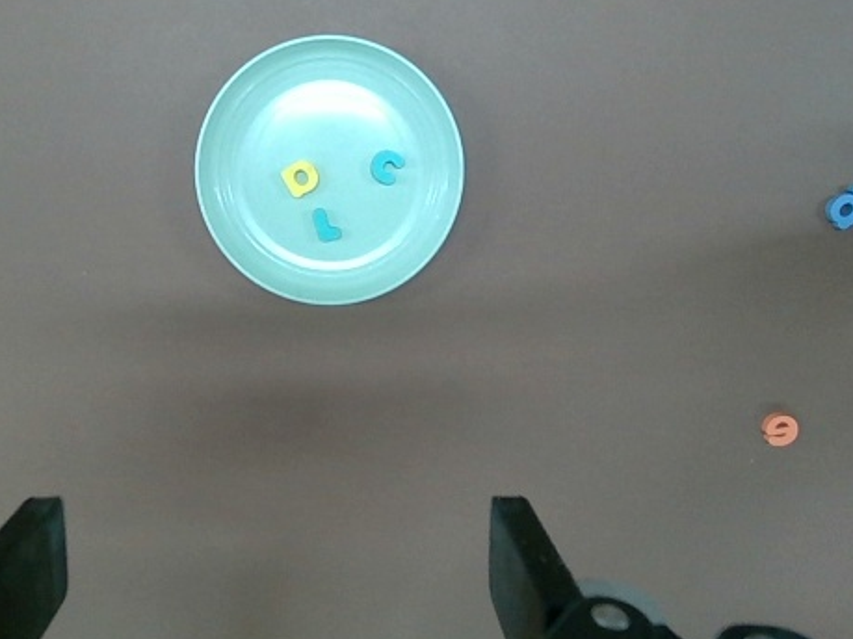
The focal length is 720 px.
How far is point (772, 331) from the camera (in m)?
0.569
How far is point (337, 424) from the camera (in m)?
0.582
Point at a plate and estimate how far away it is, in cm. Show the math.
Position in the image: (329, 153)
Edge pixels: (196, 169), (463, 169)
Apparent span = 463 - 196 = 267 px
True span ≈ 19.7 cm
Depth = focal length * true span / apparent span = 720 * 19.7 / 267 = 53.1 cm
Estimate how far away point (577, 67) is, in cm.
54.3
